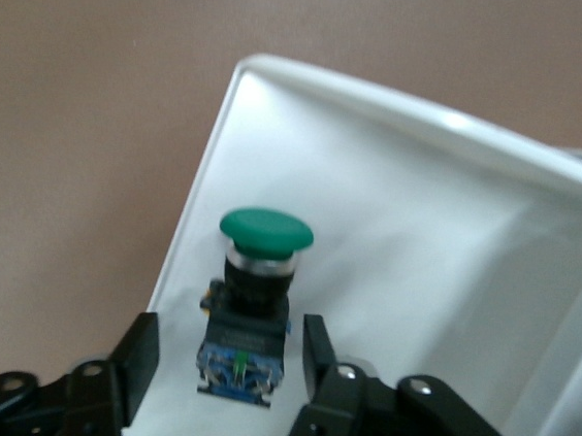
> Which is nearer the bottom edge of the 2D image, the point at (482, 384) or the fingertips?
the point at (482, 384)
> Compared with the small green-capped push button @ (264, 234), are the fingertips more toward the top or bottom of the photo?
bottom
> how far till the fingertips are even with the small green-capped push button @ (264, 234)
10 mm
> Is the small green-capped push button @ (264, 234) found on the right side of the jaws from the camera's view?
yes
